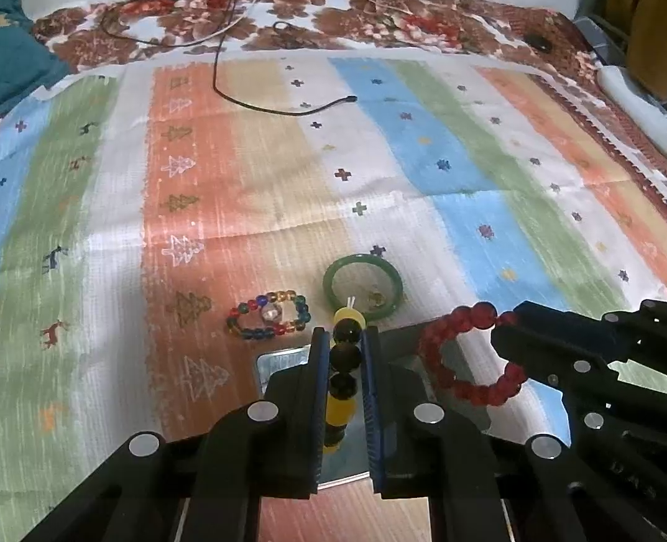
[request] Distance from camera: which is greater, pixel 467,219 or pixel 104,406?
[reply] pixel 467,219
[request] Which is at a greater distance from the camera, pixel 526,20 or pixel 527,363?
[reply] pixel 526,20
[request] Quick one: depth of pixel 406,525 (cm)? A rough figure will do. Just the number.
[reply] 23
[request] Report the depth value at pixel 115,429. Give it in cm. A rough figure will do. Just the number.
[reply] 24
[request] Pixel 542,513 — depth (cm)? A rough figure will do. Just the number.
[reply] 5
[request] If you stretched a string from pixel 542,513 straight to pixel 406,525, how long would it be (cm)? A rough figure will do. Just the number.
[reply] 23
